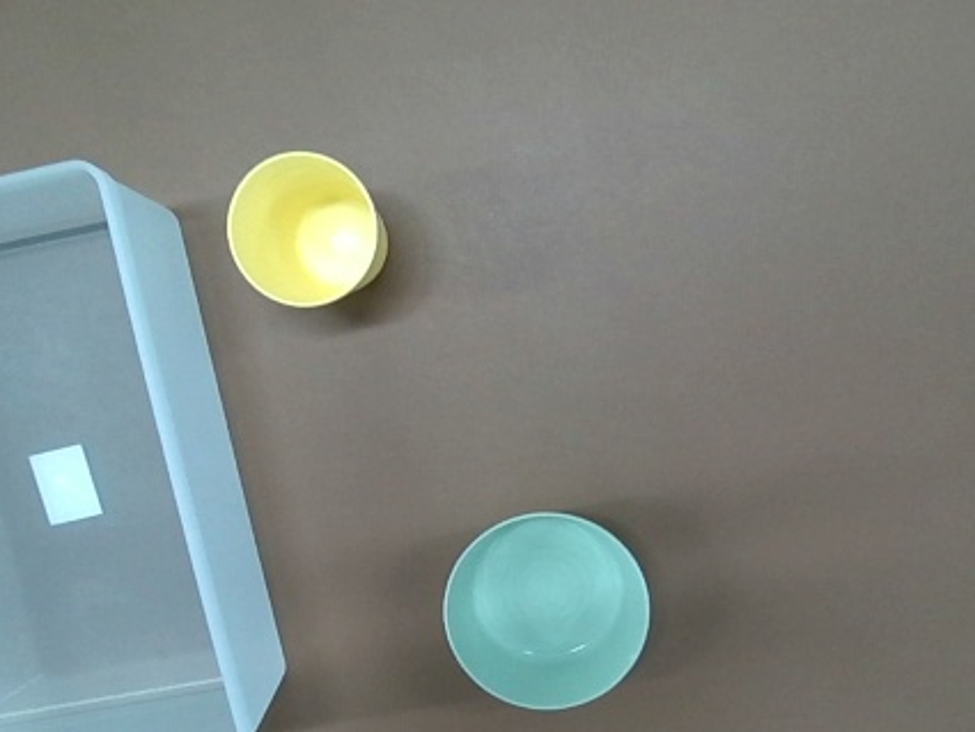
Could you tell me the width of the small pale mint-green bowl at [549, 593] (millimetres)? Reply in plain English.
The breadth of the small pale mint-green bowl at [549, 593] is about 124 millimetres.
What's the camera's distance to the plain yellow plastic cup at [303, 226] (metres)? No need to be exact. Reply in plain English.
From where the picture was taken, the plain yellow plastic cup at [303, 226] is about 0.52 metres away.
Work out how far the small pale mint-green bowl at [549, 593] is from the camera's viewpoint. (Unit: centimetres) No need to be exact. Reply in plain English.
The camera sees the small pale mint-green bowl at [549, 593] at a depth of 56 centimetres.
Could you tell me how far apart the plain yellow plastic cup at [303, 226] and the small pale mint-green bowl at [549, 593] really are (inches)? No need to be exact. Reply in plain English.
The segment joining the plain yellow plastic cup at [303, 226] and the small pale mint-green bowl at [549, 593] has a length of 11 inches.
